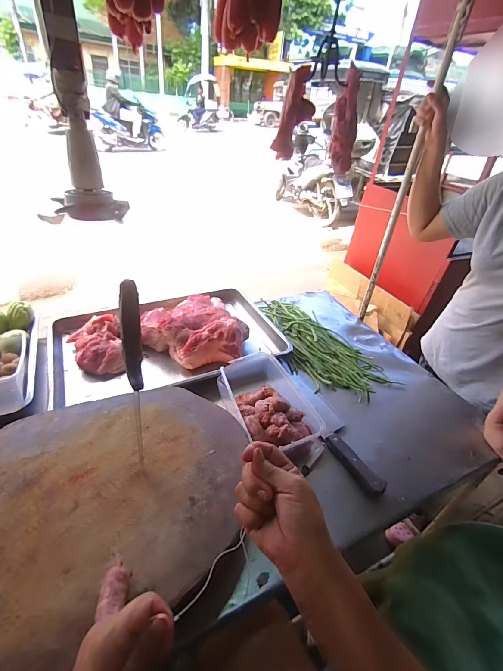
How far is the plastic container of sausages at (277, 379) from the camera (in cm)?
68.9
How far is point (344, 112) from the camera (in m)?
0.63
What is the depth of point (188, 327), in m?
0.85
